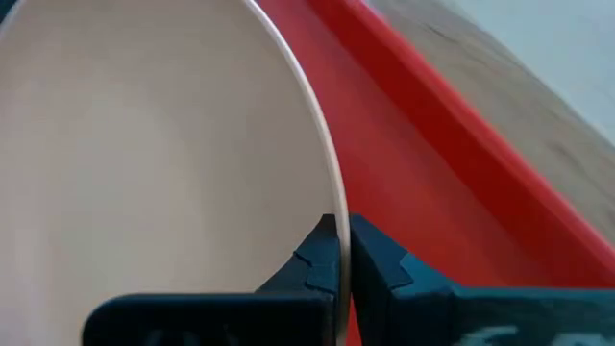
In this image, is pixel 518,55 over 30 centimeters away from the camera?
Nope.
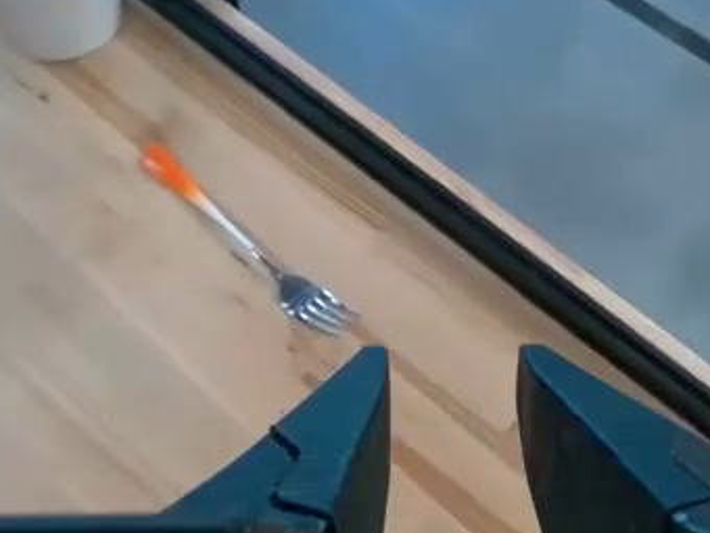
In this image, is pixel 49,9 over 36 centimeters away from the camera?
Yep.
